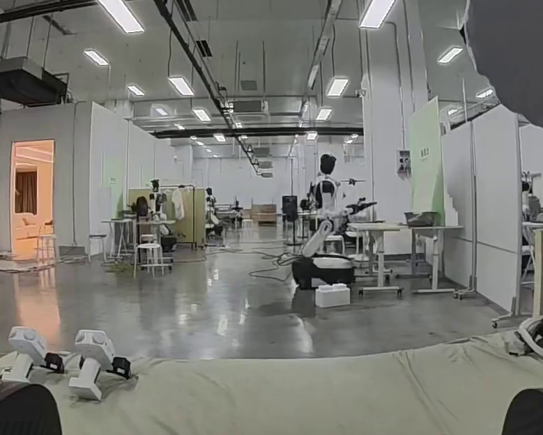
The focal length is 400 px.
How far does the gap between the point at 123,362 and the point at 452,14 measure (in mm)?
8230

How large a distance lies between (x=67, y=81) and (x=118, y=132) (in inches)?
62.32

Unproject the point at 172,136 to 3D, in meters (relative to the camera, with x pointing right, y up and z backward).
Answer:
(-2.075, 1.683, -7.992)

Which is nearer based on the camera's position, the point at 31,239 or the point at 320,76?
the point at 31,239

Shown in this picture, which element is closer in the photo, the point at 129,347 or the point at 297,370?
the point at 297,370

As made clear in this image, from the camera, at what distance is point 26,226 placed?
681.2 centimetres

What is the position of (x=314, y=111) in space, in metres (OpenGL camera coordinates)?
(0.870, 2.187, -7.914)

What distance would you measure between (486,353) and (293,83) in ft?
26.073

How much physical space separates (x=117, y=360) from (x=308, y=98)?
736.1 centimetres

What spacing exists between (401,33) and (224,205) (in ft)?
15.299

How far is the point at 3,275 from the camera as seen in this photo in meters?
5.106

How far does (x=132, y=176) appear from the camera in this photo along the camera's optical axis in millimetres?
7705

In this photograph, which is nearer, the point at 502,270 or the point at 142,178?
the point at 502,270

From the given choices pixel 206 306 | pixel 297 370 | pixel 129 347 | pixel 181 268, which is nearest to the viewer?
pixel 297 370

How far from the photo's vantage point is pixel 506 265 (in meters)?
2.923

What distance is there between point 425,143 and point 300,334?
2.750 m

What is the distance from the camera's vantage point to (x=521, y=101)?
127.6 centimetres

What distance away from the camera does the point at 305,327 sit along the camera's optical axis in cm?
317.8

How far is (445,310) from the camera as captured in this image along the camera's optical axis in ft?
10.987

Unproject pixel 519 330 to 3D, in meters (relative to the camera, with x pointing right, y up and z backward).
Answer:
(0.837, -0.392, -1.140)

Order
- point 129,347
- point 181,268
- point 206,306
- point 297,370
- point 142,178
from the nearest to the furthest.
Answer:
point 297,370 < point 129,347 < point 206,306 < point 181,268 < point 142,178

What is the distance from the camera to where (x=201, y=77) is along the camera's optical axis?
7.441 m

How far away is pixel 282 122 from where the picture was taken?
319.89 inches
